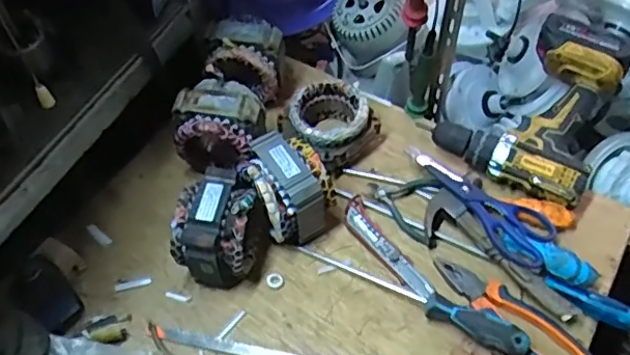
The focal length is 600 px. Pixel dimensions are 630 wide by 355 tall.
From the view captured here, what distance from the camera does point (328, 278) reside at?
70.5cm

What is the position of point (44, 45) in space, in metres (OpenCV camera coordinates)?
(-0.326, -0.159, 0.728)

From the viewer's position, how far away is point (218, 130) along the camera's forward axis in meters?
0.71

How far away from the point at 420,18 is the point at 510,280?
318 millimetres

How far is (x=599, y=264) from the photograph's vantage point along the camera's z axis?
0.73 metres

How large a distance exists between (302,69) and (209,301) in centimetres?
37.6

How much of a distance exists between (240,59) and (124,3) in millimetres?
157

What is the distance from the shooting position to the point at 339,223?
0.75 m

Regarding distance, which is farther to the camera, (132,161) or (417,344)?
(132,161)

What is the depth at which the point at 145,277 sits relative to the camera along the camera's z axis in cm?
70.9

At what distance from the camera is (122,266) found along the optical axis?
0.72 metres

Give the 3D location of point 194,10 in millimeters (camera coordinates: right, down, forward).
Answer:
(-170, -234, 851)

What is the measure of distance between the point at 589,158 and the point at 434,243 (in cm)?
30.1

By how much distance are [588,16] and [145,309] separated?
71.3 cm

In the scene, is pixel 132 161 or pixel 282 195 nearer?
pixel 282 195

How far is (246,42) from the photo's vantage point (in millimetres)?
778

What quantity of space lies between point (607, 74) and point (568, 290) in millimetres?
263

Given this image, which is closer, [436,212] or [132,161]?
[436,212]

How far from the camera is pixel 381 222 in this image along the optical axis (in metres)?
0.74

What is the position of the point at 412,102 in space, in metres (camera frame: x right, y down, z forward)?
(0.136, -0.104, 0.832)

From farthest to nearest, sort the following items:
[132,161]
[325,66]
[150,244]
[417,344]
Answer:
1. [325,66]
2. [132,161]
3. [150,244]
4. [417,344]

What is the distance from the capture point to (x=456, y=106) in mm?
908

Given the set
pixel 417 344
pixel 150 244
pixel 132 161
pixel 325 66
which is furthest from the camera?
pixel 325 66
